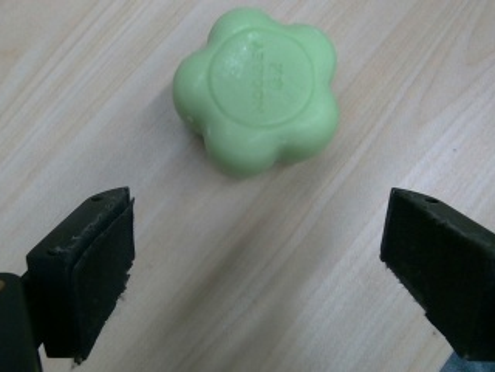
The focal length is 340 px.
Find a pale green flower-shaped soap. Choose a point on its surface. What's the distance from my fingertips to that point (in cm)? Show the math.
Where the fingertips would meet: at (257, 208), depth ≈ 11.4 cm
Pale green flower-shaped soap: at (254, 101), depth ≈ 11.9 cm
Ahead = object depth - fingertip depth = 11.9 - 11.4 = 0.5 cm
Right of the fingertips ≈ -0.1 cm
Down from the fingertips ≈ -3.7 cm
Total distance = √(ahead² + right² + down²) = √(0.5² + (-0.1)² + (-3.7)²) = 3.7 cm
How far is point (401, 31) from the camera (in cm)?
16.0
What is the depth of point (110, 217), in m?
0.080
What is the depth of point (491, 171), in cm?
15.1
